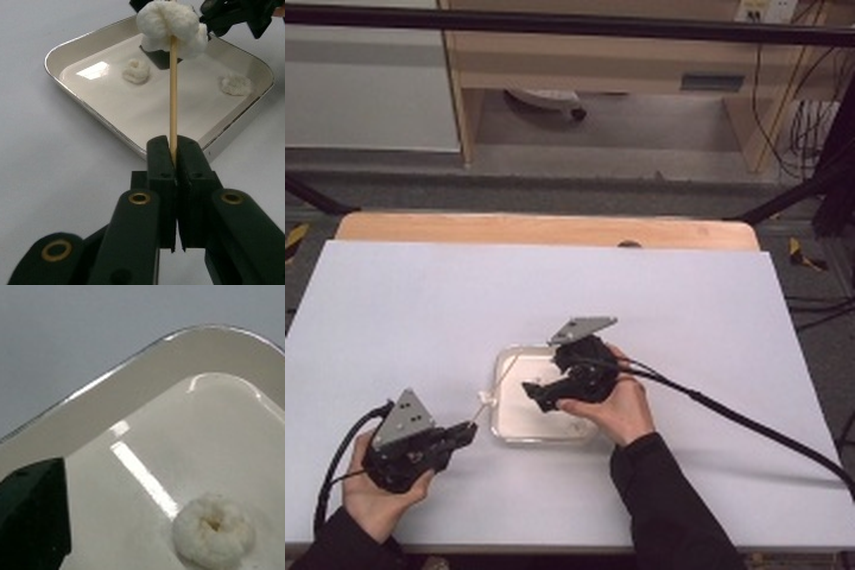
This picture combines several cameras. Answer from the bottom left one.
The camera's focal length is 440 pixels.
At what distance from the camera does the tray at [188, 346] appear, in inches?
6.3 in
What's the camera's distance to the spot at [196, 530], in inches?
4.9 in
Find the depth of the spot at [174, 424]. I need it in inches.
6.2 in
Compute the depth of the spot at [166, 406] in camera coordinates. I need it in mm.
164 mm
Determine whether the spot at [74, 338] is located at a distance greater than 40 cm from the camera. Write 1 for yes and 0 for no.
0
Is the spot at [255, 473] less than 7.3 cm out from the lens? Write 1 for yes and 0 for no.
0
